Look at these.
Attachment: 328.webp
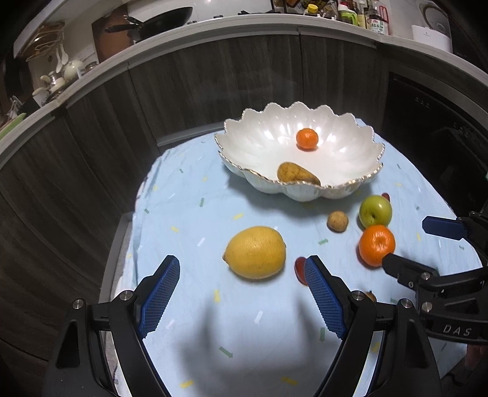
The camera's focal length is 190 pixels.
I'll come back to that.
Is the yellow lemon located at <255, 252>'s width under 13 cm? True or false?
True

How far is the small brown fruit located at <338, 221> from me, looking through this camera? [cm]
The camera is 20.9 cm from the small brown fruit located at <338, 221>.

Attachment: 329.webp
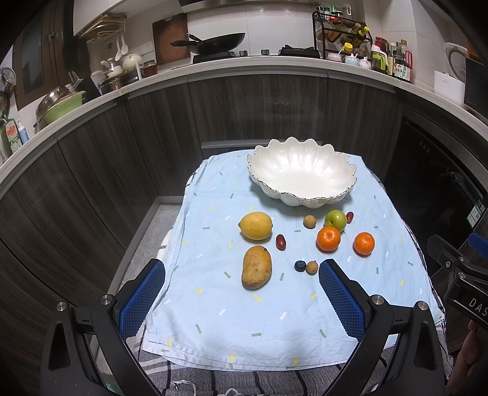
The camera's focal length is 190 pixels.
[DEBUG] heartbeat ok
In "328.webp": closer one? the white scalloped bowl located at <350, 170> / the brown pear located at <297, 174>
The closer one is the brown pear.

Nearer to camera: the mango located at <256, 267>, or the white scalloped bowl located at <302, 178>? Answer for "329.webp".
The mango is closer.

